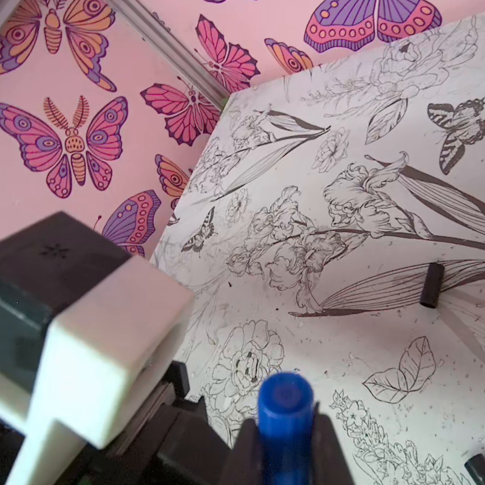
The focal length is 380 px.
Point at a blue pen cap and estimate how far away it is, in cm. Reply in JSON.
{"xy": [286, 395], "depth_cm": 8.4}
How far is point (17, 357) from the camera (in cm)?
8.6
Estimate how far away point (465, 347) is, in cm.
28.5
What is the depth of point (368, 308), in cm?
35.6
